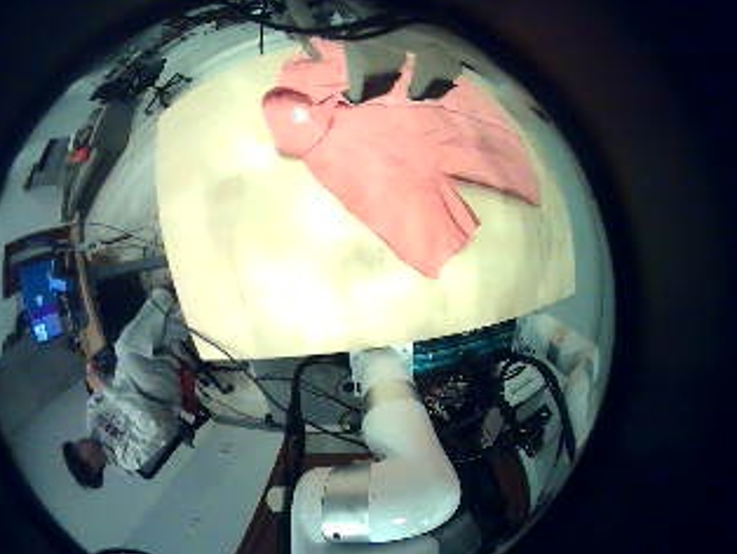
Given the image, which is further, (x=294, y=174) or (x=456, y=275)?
(x=456, y=275)

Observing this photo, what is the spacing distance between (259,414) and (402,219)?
6.049 ft

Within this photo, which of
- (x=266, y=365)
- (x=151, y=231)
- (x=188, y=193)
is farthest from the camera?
(x=151, y=231)

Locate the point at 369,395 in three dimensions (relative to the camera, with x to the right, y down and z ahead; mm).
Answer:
(13, 170, 228)

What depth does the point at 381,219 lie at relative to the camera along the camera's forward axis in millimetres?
291

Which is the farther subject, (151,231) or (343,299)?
(151,231)

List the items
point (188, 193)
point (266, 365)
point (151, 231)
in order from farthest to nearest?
point (151, 231), point (266, 365), point (188, 193)

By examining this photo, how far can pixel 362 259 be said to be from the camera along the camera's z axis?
0.297 m

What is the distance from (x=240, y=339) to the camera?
0.914 ft

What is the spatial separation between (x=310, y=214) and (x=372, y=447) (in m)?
0.345

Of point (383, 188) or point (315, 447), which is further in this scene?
point (315, 447)

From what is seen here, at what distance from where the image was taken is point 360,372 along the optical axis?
32.2 cm

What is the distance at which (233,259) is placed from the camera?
26.0 centimetres

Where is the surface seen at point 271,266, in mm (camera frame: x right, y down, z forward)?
(-164, -24, 274)

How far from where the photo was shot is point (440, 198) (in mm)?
291

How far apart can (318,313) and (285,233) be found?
15.1 cm

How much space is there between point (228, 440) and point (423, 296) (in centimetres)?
199.1

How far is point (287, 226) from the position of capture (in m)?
0.271

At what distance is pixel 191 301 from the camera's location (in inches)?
9.83

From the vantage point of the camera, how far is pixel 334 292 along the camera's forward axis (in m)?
0.296

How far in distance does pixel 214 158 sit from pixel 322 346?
441 millimetres

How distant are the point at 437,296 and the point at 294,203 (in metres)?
0.292

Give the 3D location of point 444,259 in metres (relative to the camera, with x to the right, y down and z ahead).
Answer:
(0.133, -0.032, 0.315)
